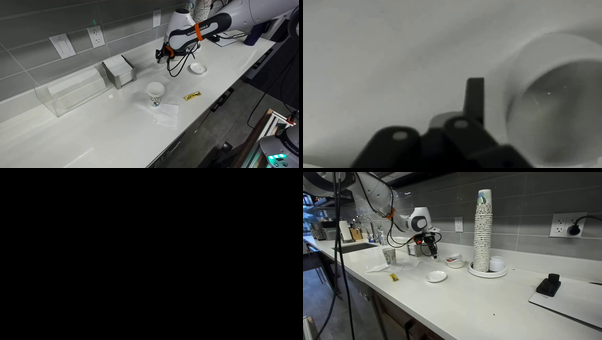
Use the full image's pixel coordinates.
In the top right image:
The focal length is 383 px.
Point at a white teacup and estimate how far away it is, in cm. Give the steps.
Location: (567, 103)
Edge pixels: (560, 166), (573, 35)
Span in the image = √((573 − 560)² + (166 − 35)²) = 132 px
Actual span ≈ 7.1 cm
Distance = focal length × actual span / span in the image = 383 × 7.1 / 132 = 20.6 cm
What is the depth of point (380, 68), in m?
0.205
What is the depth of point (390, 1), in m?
0.187
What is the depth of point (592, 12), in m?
0.204
